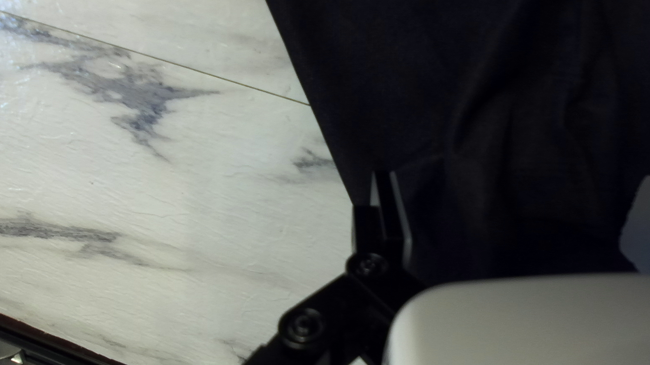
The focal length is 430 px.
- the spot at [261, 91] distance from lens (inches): 7.3
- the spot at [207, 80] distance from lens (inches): 7.5
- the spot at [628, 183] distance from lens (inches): 6.3
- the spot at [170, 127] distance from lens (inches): 8.3
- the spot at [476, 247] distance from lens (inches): 7.3
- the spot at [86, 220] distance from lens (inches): 10.5
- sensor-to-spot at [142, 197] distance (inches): 9.5
